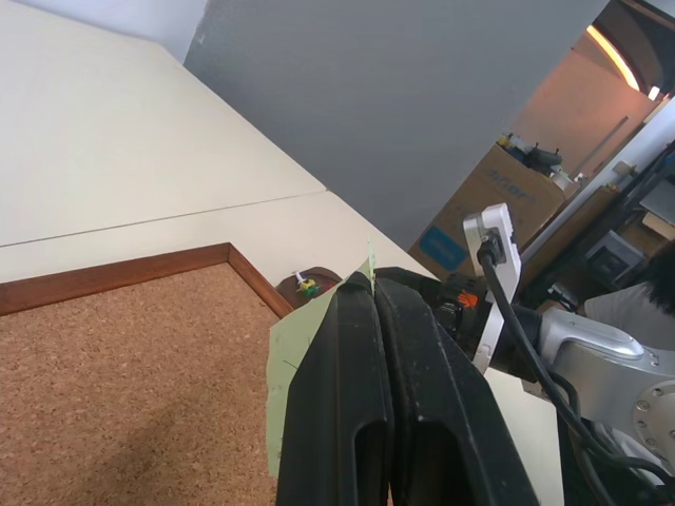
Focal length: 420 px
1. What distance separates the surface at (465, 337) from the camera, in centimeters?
24.9 cm
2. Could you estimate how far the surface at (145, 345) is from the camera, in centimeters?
21.8 cm
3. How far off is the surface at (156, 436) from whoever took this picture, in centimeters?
18.4 cm
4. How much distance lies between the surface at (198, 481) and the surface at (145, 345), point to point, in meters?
0.076 m
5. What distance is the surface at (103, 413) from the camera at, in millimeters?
180 mm
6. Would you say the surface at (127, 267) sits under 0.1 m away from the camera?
No
